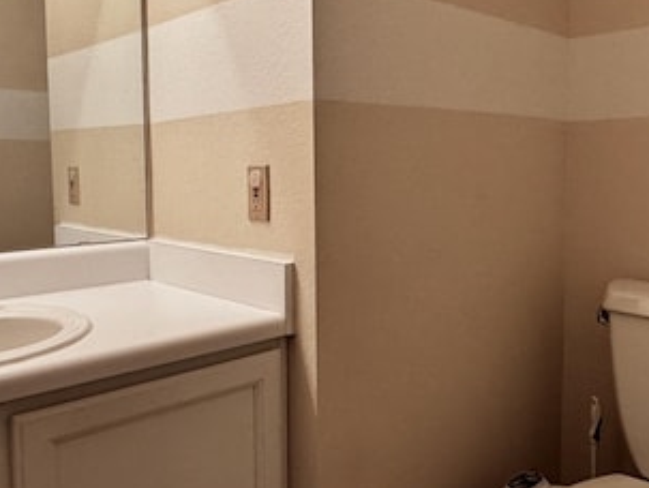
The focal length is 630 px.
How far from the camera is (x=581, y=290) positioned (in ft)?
5.74

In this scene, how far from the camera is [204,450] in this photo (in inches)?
44.3

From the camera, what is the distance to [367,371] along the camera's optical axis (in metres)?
1.27

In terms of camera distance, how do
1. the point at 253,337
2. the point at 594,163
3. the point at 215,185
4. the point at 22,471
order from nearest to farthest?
the point at 22,471
the point at 253,337
the point at 215,185
the point at 594,163

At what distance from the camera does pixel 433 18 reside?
1.32 m

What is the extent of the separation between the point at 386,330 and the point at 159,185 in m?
0.66

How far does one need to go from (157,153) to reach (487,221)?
0.81 meters

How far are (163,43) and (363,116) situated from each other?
58 centimetres

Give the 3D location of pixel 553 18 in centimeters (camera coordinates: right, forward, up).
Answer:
(60, 163, 59)

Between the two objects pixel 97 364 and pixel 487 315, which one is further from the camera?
pixel 487 315

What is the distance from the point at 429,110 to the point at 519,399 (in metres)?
0.81

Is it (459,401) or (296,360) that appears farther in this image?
(459,401)

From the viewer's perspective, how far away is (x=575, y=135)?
1.71m

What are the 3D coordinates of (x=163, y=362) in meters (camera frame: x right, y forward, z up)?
(-0.26, 1.06, -0.19)

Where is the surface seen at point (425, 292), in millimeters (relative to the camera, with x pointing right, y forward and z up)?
(215, 1369, -100)

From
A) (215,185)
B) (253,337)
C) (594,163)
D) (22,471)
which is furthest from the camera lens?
(594,163)

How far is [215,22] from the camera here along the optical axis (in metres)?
1.32

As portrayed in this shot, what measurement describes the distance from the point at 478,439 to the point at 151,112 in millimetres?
1122

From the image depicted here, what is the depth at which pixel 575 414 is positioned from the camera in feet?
5.92

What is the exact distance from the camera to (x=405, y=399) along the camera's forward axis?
1.35 metres

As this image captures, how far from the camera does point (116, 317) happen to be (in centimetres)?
122

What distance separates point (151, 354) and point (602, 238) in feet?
4.02

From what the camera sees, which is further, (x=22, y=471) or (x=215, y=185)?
(x=215, y=185)
